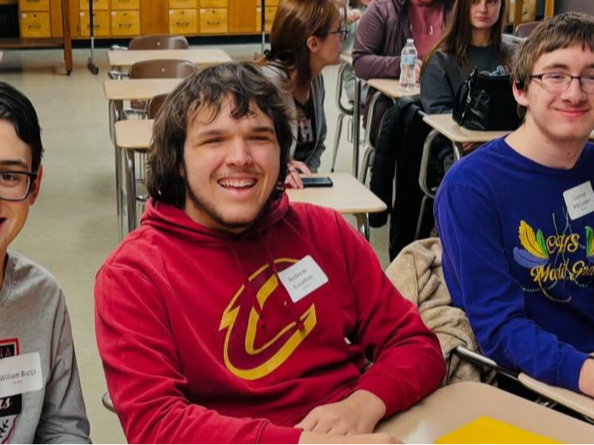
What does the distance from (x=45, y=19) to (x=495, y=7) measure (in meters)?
7.57

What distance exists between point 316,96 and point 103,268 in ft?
7.61

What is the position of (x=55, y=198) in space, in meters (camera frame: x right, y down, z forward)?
(-1.29, -0.13, 5.76)

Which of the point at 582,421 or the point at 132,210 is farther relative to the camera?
the point at 132,210

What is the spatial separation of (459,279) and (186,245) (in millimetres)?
636

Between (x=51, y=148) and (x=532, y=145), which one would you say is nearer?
(x=532, y=145)

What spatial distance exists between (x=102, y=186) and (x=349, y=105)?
86.2 inches

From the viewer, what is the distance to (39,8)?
11040mm

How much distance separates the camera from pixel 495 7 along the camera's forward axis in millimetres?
4434

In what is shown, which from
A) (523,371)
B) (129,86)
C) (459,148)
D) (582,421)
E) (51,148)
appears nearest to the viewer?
(582,421)

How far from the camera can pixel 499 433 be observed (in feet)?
4.74

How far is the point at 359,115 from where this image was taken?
583cm

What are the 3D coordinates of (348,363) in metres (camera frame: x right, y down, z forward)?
(0.09, 0.25, 1.91)

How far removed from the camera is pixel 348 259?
195 centimetres

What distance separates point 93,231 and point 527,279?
3.30 meters

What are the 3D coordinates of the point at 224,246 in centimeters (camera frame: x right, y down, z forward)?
(-12, 4, 182)

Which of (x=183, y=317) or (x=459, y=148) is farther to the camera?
(x=459, y=148)

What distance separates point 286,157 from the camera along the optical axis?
193cm

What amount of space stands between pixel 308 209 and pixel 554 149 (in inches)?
23.0

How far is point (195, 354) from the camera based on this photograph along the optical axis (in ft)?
5.70

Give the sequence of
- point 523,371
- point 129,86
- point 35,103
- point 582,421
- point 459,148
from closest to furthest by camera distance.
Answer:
point 582,421 < point 523,371 < point 459,148 < point 129,86 < point 35,103

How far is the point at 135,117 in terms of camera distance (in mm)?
6991

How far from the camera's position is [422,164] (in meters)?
4.26
